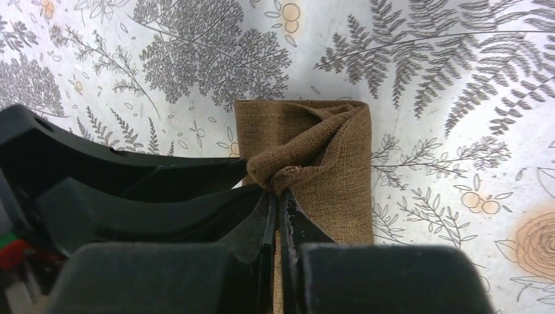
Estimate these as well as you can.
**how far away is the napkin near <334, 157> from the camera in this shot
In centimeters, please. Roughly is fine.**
14 centimeters.

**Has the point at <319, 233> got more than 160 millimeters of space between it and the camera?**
No.

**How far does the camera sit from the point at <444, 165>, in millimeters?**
159 millimeters.

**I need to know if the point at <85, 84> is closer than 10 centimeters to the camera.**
No.

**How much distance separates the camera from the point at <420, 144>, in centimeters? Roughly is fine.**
16 centimeters.

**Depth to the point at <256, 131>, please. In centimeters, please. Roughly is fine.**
17 centimeters.

